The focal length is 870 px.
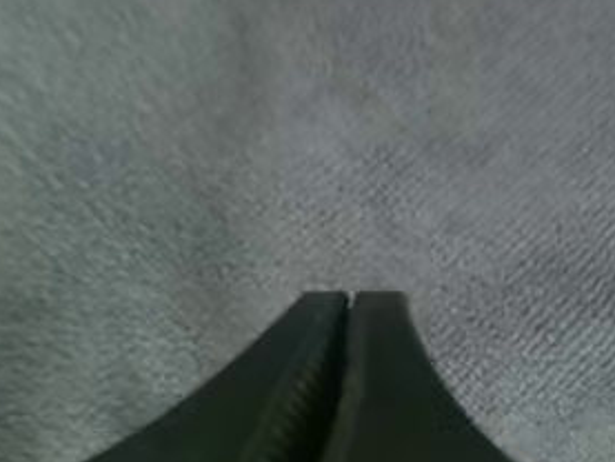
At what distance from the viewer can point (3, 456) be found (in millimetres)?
177

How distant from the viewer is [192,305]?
0.183 metres

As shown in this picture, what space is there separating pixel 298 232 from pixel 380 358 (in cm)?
8.6

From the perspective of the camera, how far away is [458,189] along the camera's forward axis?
0.610 ft

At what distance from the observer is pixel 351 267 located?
7.26 inches

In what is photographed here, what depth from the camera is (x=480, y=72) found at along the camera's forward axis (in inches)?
7.38

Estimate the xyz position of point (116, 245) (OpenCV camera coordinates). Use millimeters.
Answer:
(-37, 2, 182)

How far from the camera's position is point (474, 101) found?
0.187 meters

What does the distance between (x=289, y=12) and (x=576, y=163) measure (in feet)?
0.234

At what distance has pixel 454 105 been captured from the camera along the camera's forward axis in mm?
187

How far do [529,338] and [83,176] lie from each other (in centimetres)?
9.8

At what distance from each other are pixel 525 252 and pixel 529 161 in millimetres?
20

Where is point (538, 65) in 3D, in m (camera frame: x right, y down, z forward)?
(0.052, -0.037, 0.188)

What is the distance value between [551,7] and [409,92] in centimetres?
3.9

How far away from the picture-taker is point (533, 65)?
18.8 cm

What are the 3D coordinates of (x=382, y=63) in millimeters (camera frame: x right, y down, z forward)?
(16, -36, 186)

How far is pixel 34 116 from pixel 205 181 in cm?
3.6

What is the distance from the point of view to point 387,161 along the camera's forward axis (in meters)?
0.185
